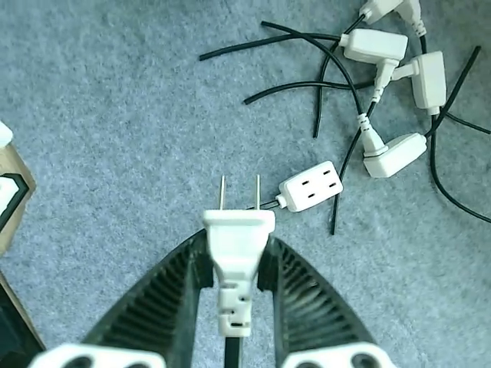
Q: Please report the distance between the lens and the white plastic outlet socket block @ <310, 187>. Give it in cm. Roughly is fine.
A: Roughly 29 cm.
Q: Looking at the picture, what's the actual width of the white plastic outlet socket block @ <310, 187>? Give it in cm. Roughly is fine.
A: Roughly 3 cm.
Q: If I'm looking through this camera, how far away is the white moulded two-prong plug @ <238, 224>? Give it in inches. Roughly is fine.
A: Approximately 5 in.
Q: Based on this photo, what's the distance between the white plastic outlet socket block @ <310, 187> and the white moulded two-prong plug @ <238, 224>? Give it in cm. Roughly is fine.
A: It's about 17 cm.
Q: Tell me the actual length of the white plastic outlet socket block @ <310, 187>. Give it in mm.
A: Best guess, 56 mm.
